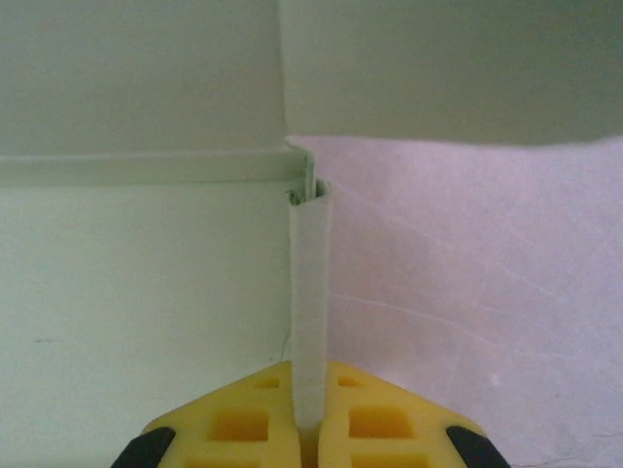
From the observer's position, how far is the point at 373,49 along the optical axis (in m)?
0.090

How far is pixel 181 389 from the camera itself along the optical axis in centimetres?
11.0

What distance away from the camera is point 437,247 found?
3.87 inches

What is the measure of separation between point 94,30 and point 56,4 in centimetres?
1.0

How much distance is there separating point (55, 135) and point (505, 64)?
10.7 centimetres

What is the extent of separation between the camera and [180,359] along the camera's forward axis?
0.354 ft

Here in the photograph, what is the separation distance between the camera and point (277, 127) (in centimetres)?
9.4

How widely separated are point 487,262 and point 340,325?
39mm

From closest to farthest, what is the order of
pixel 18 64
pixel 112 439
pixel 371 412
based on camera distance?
pixel 371 412 → pixel 18 64 → pixel 112 439

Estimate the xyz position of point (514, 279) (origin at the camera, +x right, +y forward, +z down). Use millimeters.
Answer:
(50, 99, 11)

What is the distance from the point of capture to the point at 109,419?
0.372ft

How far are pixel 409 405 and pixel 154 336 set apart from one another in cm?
7.0

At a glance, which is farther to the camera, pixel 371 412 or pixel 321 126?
pixel 321 126

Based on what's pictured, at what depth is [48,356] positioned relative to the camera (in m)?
0.110

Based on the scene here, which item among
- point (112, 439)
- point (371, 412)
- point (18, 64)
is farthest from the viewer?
point (112, 439)

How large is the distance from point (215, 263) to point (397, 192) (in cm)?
4.9

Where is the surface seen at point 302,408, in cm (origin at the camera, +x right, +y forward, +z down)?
(-0.2, 6.9, 3.0)

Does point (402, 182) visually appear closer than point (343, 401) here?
No

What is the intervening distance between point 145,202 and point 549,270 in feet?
0.332

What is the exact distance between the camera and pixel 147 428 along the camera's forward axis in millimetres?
64

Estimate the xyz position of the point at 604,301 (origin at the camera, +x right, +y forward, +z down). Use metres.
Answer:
(0.072, 0.099, 0.017)

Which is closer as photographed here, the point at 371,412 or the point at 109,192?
the point at 371,412

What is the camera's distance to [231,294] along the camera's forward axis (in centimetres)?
10.4
